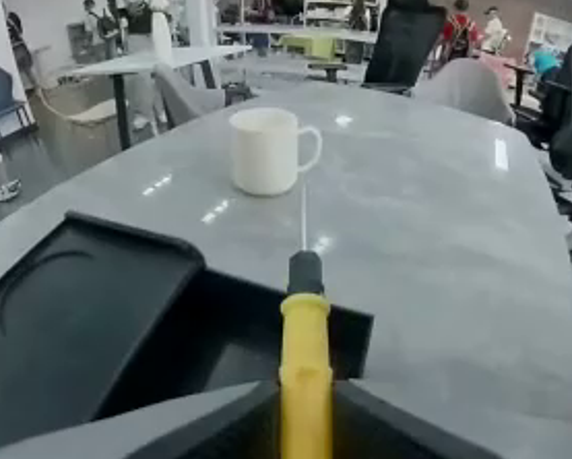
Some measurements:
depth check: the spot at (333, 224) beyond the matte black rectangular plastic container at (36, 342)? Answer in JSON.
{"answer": true}
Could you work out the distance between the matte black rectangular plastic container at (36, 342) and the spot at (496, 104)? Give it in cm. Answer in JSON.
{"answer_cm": 165.5}
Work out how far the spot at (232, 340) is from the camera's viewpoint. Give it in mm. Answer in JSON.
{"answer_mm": 242}
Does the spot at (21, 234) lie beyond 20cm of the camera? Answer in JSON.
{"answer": true}
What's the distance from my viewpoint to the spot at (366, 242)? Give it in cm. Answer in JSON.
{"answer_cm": 33.1}
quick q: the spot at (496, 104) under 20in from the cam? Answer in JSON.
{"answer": false}
